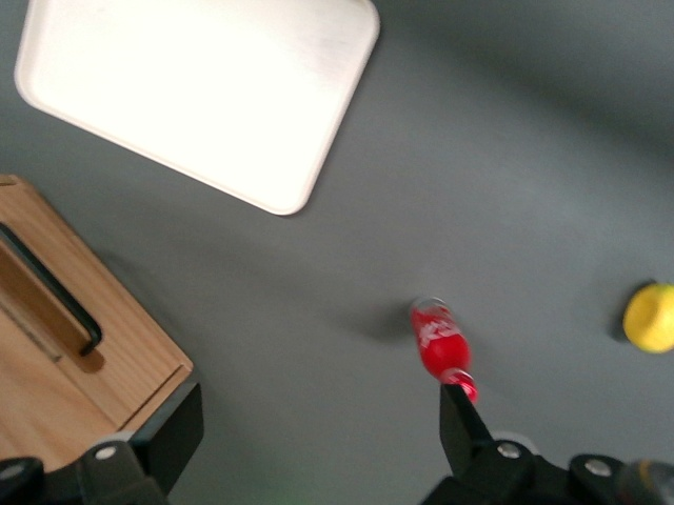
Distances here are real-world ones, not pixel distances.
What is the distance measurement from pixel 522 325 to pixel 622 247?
156 mm

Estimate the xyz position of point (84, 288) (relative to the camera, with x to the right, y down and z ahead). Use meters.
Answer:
(-0.313, 0.044, 0.490)

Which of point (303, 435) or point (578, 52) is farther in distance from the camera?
point (303, 435)

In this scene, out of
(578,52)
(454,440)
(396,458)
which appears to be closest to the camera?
(454,440)

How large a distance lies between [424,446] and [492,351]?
0.172 m

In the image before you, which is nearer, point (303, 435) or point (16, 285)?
point (16, 285)

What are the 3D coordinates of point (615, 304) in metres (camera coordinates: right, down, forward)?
(0.355, 0.067, 0.522)

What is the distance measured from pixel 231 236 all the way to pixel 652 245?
53.4 centimetres

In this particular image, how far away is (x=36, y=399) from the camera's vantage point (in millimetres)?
356

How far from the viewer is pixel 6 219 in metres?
0.459

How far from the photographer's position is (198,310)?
0.554 metres

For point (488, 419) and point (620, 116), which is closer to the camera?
point (620, 116)

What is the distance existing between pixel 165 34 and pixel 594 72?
50.3 cm

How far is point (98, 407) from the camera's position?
403 millimetres

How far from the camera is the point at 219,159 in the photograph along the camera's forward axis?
19.86 inches

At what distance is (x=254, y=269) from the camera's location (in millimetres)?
536

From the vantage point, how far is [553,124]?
1.568 feet

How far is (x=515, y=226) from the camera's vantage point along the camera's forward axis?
50.7 centimetres

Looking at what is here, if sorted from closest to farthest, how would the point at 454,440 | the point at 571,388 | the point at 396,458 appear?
1. the point at 454,440
2. the point at 571,388
3. the point at 396,458

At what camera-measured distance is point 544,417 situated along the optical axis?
562 millimetres

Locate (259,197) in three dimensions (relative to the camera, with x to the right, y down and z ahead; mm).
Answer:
(-104, -70, 512)

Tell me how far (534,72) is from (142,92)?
0.467m

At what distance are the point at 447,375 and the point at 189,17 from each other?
1.599ft
